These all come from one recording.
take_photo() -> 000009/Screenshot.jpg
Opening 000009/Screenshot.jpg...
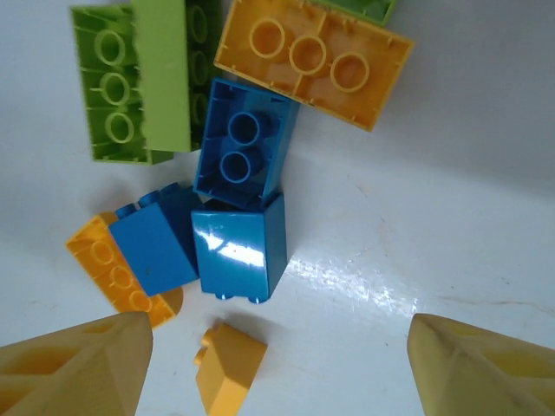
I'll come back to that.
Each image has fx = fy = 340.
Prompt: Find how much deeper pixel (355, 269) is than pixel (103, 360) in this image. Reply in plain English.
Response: 9.1 centimeters farther.

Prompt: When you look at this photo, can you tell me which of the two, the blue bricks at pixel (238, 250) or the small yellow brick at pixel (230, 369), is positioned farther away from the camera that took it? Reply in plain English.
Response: The small yellow brick.

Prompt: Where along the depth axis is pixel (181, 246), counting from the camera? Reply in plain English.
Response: 14.5 centimeters or so.

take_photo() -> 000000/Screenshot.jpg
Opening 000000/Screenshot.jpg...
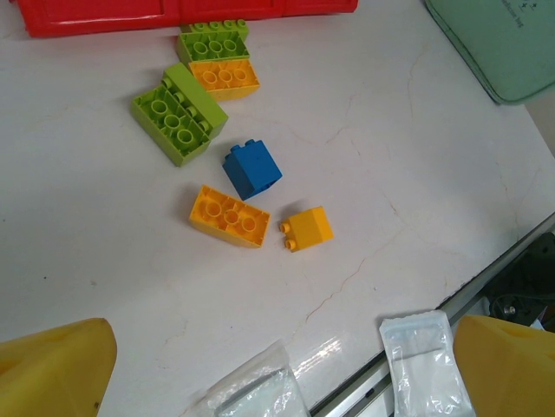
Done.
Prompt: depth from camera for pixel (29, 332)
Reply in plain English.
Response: Roughly 21.8 centimeters.

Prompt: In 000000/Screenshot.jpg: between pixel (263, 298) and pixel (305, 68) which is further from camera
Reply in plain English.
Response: I think pixel (305, 68).

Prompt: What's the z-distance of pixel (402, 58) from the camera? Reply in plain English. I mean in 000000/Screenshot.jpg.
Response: Estimated at 49.2 centimeters.

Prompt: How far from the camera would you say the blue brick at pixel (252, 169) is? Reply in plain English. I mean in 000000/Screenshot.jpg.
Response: Roughly 28.9 centimeters from the viewpoint.

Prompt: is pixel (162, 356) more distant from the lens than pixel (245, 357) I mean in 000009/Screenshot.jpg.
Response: Yes.

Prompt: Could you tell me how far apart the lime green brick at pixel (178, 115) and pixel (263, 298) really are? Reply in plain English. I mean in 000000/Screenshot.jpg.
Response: 17.3 centimeters

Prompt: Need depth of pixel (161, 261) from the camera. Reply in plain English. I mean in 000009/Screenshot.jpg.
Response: About 15.1 centimeters from the camera.

